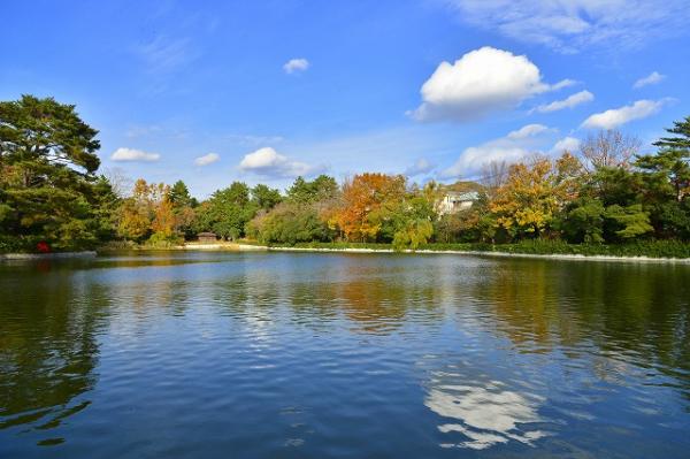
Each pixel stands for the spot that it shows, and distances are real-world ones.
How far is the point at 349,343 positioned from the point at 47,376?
5.44 m

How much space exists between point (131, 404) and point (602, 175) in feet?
143

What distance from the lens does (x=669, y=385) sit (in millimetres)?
7516

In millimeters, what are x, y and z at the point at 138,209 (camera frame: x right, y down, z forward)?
(-32298, -3059, 78438)

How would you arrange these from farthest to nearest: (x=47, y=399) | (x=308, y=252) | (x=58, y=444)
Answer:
(x=308, y=252) → (x=47, y=399) → (x=58, y=444)

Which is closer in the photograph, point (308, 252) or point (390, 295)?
point (390, 295)

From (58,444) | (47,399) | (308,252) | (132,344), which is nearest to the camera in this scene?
(58,444)

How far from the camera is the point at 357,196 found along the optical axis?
6475 cm

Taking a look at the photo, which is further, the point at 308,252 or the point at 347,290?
the point at 308,252

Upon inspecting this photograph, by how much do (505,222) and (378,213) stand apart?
1697cm

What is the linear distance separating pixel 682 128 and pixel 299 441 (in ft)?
149

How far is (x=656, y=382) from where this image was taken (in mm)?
7676

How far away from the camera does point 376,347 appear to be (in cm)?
1005

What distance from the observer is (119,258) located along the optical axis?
46.6 metres

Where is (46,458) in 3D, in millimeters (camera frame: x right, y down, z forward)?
(-3116, 2389, 5234)

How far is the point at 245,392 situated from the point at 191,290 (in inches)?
546

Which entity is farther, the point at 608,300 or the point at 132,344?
the point at 608,300

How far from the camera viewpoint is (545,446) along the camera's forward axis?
214 inches

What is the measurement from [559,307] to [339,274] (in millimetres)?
14900

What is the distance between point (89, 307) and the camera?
1549 centimetres

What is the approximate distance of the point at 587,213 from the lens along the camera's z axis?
135 feet

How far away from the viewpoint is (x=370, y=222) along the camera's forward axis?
63.3m

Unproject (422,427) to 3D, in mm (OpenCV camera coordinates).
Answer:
(933, 2377, 6023)
